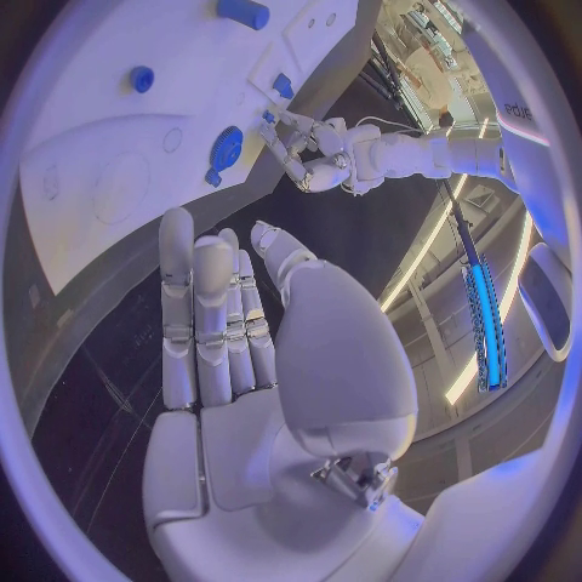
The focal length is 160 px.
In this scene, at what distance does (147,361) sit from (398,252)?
1652 mm

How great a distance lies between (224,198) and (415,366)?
267.3 centimetres

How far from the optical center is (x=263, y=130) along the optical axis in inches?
9.96

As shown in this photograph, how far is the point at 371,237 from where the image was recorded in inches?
41.03

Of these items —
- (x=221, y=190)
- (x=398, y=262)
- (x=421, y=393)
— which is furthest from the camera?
(x=421, y=393)

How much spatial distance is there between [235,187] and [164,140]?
267 millimetres

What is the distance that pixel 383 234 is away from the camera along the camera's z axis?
3.371 feet

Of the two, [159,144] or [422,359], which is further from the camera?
[422,359]

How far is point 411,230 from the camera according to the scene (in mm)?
992

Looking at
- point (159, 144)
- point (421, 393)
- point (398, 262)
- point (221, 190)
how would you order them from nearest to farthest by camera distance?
1. point (159, 144)
2. point (221, 190)
3. point (398, 262)
4. point (421, 393)

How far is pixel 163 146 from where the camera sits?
0.360ft

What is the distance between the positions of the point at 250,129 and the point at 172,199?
0.160 metres

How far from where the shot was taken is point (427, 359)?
5.375 feet

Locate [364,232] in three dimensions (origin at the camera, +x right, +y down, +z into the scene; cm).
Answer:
(55.5, -32.9, 103.4)

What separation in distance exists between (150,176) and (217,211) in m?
0.242

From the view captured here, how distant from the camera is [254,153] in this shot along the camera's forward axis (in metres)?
0.312

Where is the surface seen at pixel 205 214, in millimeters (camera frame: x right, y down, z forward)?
(-166, -129, 303)

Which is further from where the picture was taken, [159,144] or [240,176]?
[240,176]

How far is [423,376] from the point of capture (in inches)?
63.22

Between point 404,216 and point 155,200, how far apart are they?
135.5 centimetres

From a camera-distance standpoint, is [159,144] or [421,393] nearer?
[159,144]

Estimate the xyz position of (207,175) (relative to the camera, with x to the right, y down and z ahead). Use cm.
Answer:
(-12.0, -14.4, 21.3)

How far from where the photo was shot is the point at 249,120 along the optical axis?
201 millimetres
